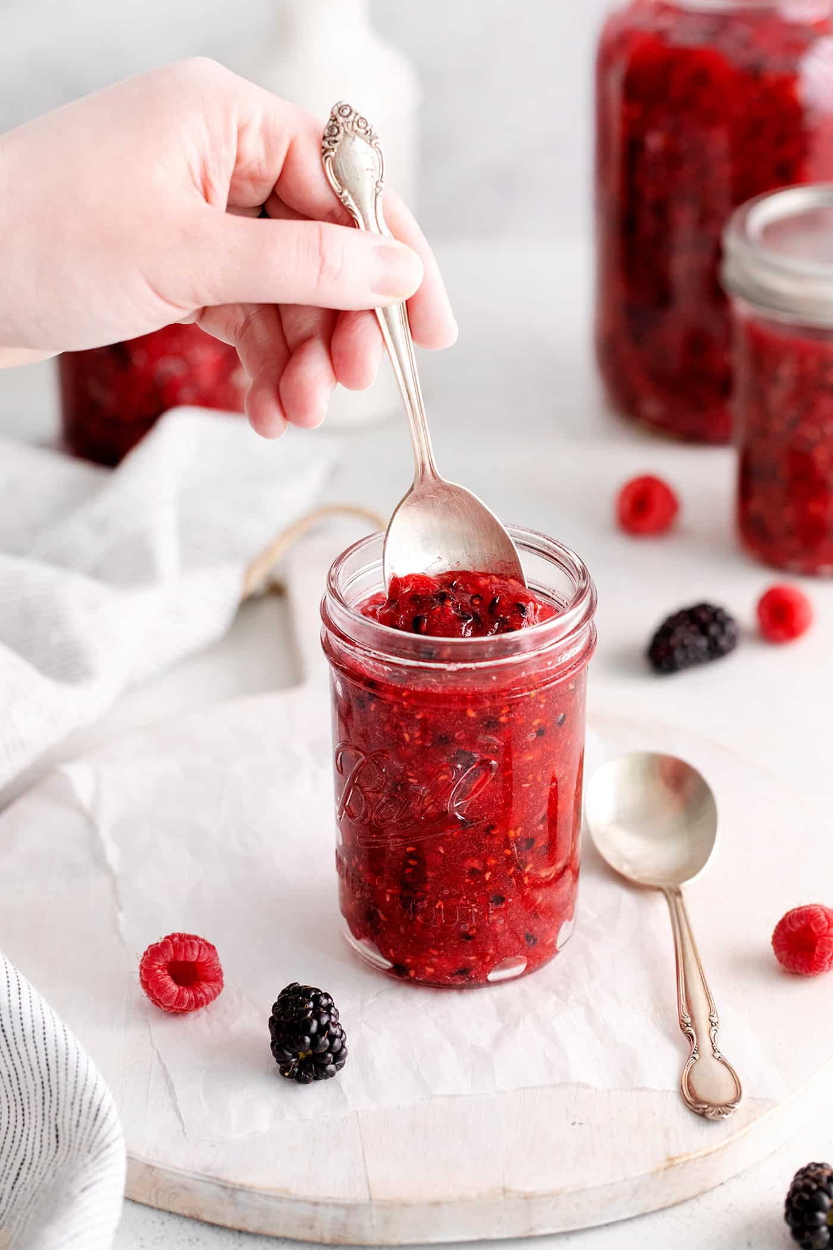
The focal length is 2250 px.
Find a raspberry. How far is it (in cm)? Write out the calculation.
Location: (181, 972)
Opposite edges: (139, 970), (221, 974)
Apparent size = √((221 - 139)² + (974 - 970)²) = 82 px
Real size ≈ 2.3 cm
Distance = focal length × real size / apparent size = 2250 × 2.3 / 82 = 63.1 cm
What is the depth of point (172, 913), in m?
0.654
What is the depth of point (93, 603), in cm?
77.3
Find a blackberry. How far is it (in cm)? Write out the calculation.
Location: (306, 1034)
Opposite edges: (294, 981), (318, 1080)
Apparent size = √((318 - 294)² + (1080 - 981)²) = 102 px
Real size ≈ 2.6 cm
Distance = focal length × real size / apparent size = 2250 × 2.6 / 102 = 57.4 cm
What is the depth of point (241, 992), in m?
0.623
